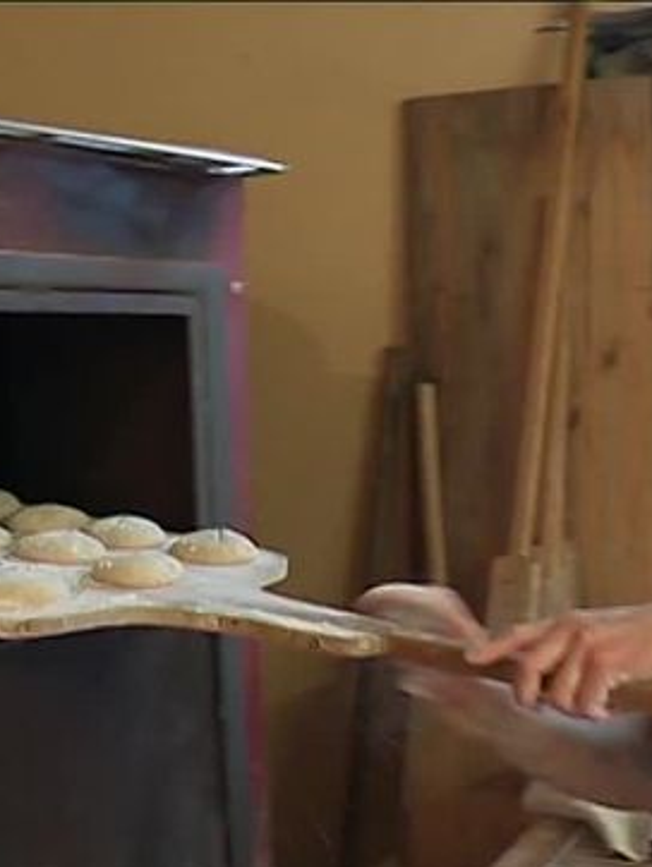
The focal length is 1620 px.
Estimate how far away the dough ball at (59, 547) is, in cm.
137.8
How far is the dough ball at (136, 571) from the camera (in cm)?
131.5
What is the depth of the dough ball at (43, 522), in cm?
148.5
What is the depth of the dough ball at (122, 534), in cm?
143.9
